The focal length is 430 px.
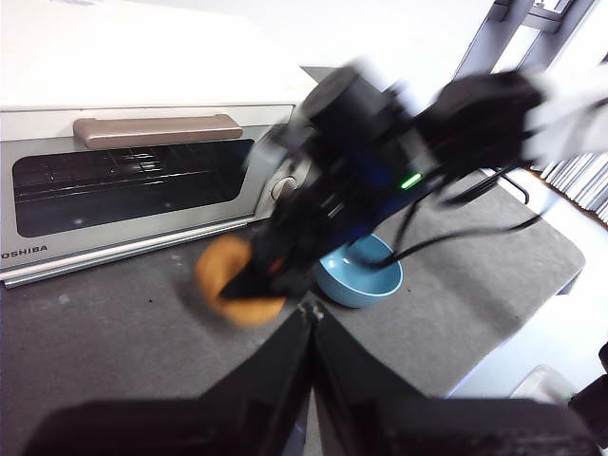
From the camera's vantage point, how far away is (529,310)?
0.686m

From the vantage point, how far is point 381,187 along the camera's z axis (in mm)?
317

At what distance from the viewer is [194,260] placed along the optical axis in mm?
513

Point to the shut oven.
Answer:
(124,190)

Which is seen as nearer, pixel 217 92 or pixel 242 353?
pixel 217 92

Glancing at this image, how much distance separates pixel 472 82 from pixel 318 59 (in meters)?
0.910

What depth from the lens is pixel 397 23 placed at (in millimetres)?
1251

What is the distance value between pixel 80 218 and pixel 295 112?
237mm

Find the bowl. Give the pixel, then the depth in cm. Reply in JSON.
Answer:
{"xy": [359, 277], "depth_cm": 58.3}

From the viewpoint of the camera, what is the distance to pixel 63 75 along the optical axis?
0.331 meters

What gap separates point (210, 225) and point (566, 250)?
0.735m

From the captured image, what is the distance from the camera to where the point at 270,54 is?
20.00 inches

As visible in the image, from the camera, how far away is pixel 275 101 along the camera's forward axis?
0.434 m

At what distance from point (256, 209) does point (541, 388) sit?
17.17 inches

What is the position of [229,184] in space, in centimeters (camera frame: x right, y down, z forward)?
(-9.3, -5.0, 49.2)

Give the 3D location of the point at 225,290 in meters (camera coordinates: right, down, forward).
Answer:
(-0.081, 0.059, 0.408)

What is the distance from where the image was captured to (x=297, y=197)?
1.186 ft

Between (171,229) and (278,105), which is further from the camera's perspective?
(171,229)

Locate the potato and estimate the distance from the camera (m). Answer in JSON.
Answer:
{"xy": [218, 267], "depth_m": 0.427}

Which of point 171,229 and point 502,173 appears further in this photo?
point 171,229
